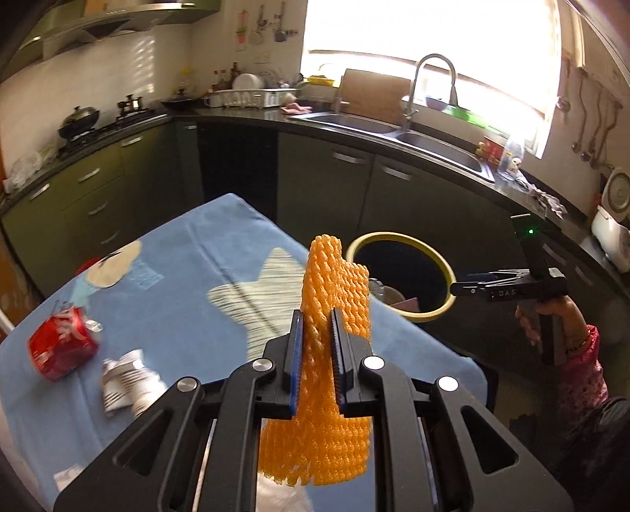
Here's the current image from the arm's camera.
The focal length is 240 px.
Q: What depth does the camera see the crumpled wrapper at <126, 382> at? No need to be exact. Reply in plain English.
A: I'd say 18 centimeters.
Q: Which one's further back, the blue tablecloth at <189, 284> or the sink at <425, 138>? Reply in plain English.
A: The sink, by depth.
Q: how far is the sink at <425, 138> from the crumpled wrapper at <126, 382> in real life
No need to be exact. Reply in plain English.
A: They're about 121 centimeters apart.
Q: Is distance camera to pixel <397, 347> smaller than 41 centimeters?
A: yes
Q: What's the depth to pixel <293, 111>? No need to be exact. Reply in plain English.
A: Maybe 96 centimeters.
